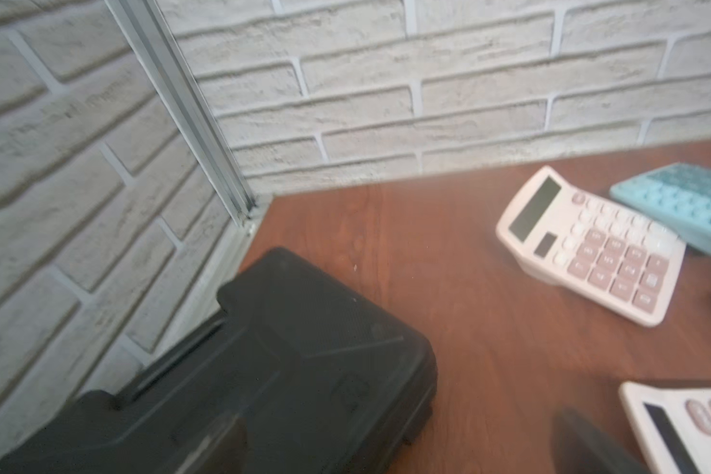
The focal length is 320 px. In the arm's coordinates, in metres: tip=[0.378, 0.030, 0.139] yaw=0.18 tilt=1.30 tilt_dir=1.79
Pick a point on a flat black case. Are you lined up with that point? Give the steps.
Flat black case: at (226, 390)
Going straight down, the gripper lands: below the picture
Error right in the picture ≈ -0.128 m
Error up in the picture ≈ 0.057 m
Picture right, in the arm's axes = (cos(yaw), sin(yaw)) = (cos(0.18), sin(0.18)) = (0.984, 0.179)
Picture up, in the arm's axes = (-sin(yaw), cos(yaw)) = (-0.179, 0.984)
Move = error right × picture right + error up × picture up = -0.128 × (0.984, 0.179) + 0.057 × (-0.179, 0.984) = (-0.136, 0.033) m
Goal = tip + move = (0.378, 0.030) + (-0.136, 0.033) = (0.242, 0.063) m
Distance to move = √((-0.136)² + 0.033²) = 0.140 m
Lined up (within 0.02 m)? 0.140 ≥ 0.02, so no
